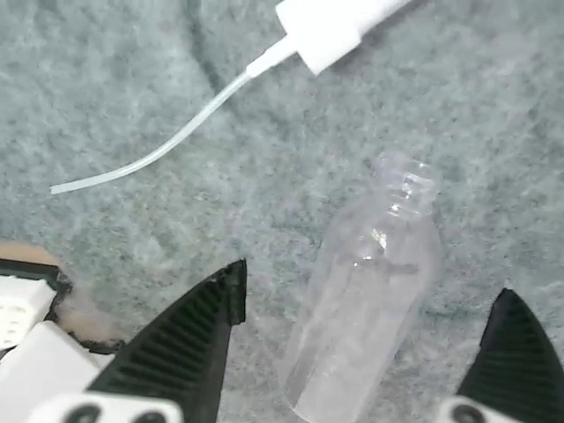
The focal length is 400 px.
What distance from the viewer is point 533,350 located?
9.3 cm

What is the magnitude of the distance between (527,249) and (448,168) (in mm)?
49

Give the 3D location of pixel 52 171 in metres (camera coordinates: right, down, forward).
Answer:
(-0.099, -0.017, 0.166)

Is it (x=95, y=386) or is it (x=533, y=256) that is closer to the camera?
(x=95, y=386)

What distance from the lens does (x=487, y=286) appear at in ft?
0.562

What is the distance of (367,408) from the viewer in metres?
0.210

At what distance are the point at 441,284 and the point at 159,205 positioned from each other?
12.6 centimetres

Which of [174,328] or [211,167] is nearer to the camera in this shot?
[174,328]

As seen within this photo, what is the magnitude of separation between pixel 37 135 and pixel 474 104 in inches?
6.58

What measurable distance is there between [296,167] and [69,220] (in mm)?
104

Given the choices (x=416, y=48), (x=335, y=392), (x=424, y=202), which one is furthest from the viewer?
(x=335, y=392)

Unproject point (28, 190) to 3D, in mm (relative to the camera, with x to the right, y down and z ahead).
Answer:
(-112, -9, 171)

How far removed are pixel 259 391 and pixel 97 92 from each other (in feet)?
0.536

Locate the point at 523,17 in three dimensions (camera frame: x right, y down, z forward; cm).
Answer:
(7.5, -6.3, 12.7)

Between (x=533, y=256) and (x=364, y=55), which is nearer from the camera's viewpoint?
(x=364, y=55)

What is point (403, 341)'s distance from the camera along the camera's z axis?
0.617 ft

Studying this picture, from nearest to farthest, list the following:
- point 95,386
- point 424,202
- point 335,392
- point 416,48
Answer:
point 95,386 < point 416,48 < point 424,202 < point 335,392

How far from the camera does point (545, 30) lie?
12.9 centimetres

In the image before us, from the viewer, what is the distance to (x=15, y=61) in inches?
5.81

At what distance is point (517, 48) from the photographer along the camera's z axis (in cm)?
13.2

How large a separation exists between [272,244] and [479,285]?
91 millimetres

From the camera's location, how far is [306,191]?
16.1 cm

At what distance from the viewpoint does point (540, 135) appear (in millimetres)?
143
